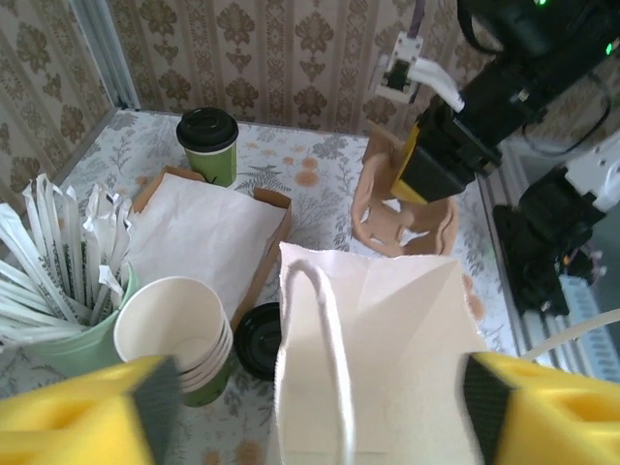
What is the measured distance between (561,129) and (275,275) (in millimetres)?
640

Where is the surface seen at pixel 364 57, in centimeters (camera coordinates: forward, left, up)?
(68.2, -9.3, 31.8)

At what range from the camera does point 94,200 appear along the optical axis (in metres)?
0.304

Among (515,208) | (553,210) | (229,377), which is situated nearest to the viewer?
(229,377)

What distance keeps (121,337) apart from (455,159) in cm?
31.5

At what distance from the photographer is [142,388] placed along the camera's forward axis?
0.252 ft

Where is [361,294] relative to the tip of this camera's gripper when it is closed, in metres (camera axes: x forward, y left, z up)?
(0.165, -0.031, -0.008)

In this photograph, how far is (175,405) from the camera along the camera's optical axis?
0.094m

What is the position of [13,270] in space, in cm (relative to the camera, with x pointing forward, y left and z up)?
(32.3, 26.0, -3.3)

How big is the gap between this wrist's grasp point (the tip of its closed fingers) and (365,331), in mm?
218

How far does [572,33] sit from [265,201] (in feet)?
1.322

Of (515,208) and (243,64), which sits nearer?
(515,208)

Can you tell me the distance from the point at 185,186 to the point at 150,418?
51.7cm

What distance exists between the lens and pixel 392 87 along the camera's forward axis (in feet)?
1.007

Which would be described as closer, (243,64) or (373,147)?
(373,147)

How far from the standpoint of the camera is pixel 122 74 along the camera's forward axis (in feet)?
2.472

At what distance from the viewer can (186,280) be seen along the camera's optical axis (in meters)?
0.338

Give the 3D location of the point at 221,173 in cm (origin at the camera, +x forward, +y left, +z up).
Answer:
(58.1, 14.2, 9.1)

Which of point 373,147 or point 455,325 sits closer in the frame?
point 455,325

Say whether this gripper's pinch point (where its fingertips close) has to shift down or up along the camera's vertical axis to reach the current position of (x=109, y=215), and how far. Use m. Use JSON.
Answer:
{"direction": "up", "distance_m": 0.048}

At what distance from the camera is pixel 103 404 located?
0.067 m

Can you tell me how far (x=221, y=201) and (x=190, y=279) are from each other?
0.226m

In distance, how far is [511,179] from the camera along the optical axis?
0.686 metres

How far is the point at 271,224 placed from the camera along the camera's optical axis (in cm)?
53.1

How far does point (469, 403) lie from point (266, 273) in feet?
1.424

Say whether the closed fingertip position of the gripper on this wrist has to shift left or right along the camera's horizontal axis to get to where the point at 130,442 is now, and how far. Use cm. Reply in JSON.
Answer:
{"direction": "left", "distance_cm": 3.7}

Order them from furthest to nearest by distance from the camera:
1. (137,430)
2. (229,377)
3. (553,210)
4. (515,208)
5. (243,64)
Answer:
1. (243,64)
2. (515,208)
3. (553,210)
4. (229,377)
5. (137,430)
